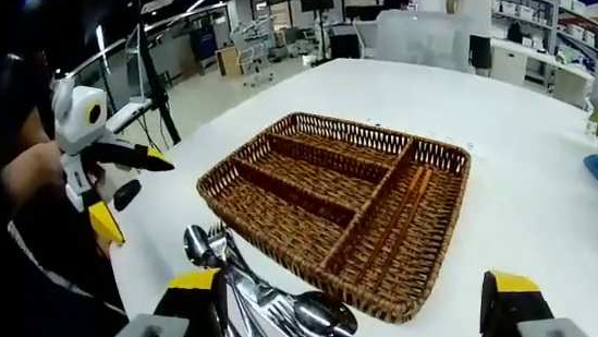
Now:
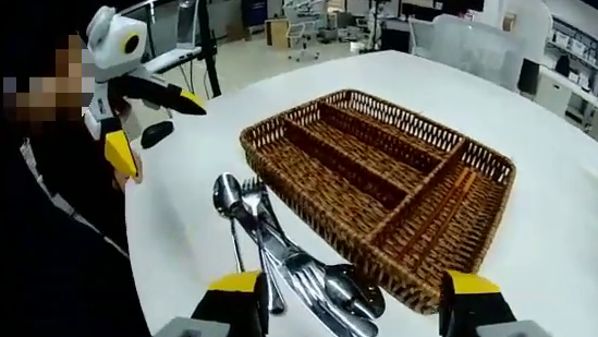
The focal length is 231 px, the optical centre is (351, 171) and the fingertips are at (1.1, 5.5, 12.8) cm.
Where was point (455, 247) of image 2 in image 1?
[418, 251]
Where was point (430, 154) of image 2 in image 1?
[378, 164]
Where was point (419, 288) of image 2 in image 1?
[378, 304]
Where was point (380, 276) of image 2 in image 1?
[344, 297]
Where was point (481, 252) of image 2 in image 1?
[440, 255]
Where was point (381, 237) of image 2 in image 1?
[339, 259]
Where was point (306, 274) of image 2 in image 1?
[278, 307]
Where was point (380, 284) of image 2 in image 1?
[347, 303]
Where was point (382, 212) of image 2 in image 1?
[339, 232]
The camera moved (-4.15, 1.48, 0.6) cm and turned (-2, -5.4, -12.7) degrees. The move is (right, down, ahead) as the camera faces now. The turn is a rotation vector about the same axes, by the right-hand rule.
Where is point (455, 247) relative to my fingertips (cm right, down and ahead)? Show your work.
Match in image 1: (418, 251)
Lens distortion: too large to triangulate
Depth by eye ~ 23.9 cm
Right of the camera ~ 12.1 cm
Down from the camera ~ 8.8 cm
From the fingertips = (right, down, depth) - fingertips = (12.1, 8.8, 23.9) - (1.1, 5.5, 12.8) = (11.0, 3.3, 11.1) cm
Is that point where the fingertips would close? no
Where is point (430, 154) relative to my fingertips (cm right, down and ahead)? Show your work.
Match in image 1: (378, 164)
Lens distortion: too large to triangulate
Depth by eye ~ 30.3 cm
Right of the camera ~ 10.9 cm
Down from the camera ~ -2.4 cm
From the fingertips = (right, down, depth) - fingertips = (10.9, -2.4, 30.3) - (1.1, 5.5, 12.8) = (9.8, -7.9, 17.5) cm
Is that point where the fingertips would close? no
